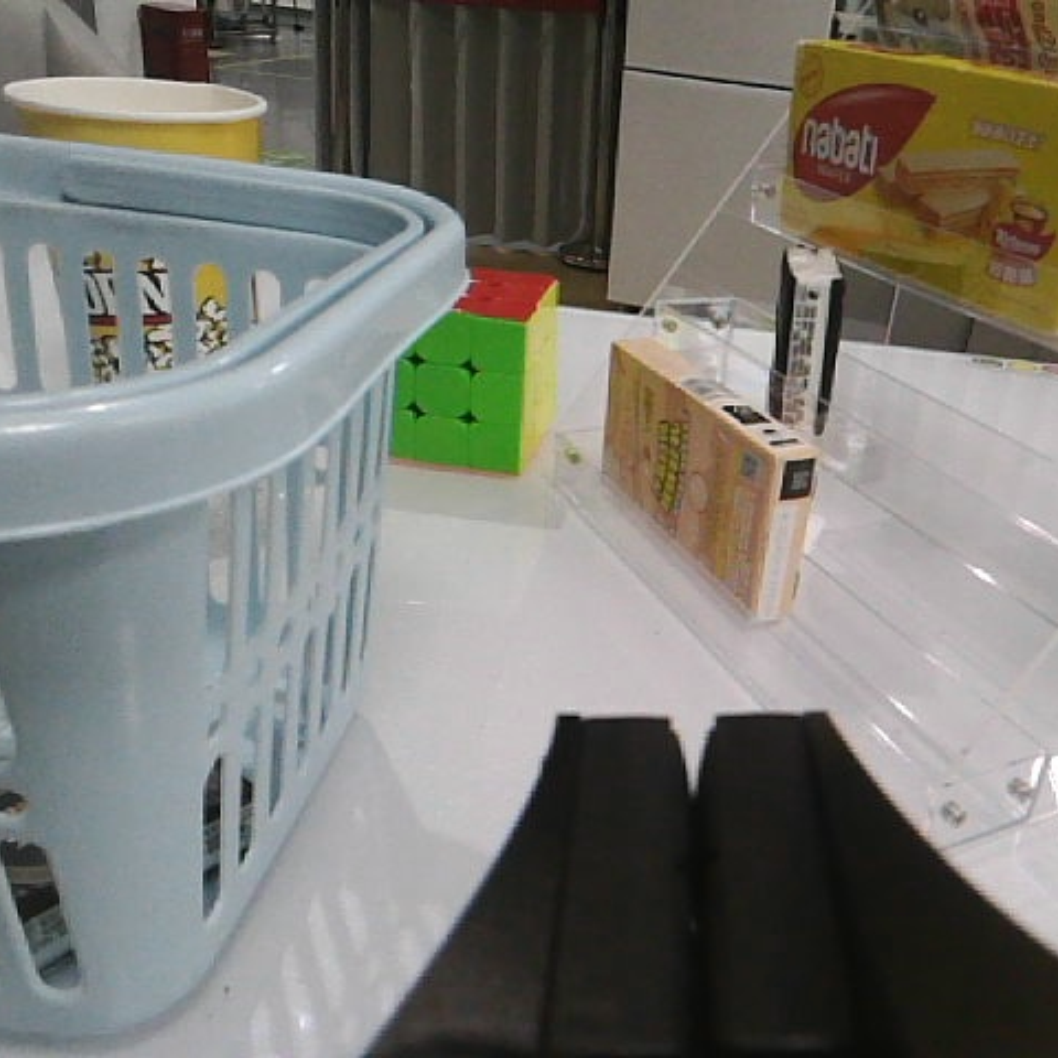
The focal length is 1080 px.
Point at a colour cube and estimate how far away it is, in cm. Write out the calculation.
Position in the image: (479, 364)
Opposite edges: (468, 471), (491, 269)
Size in pixels = sqrt((491 - 468)^2 + (471 - 269)^2) = 203 px
Actual size ≈ 11.8 cm
Distance from the camera = focal length * actual size / size in pixels = 1080 * 11.8 / 203 = 62.8 cm
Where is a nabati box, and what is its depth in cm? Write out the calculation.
Position in the image: (968, 166)
Opposite edges: (953, 294), (989, 68)
Size in pixels = sqrt((989 - 953)^2 + (294 - 68)^2) = 229 px
Actual size ≈ 9.1 cm
Distance from the camera = focal length * actual size / size in pixels = 1080 * 9.1 / 229 = 42.9 cm
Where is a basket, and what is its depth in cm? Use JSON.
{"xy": [199, 441], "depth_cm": 19.0}
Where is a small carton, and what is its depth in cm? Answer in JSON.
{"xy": [704, 468], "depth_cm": 49.6}
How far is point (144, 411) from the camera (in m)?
0.18
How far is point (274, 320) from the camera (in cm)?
23.2
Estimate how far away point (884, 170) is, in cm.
49.8
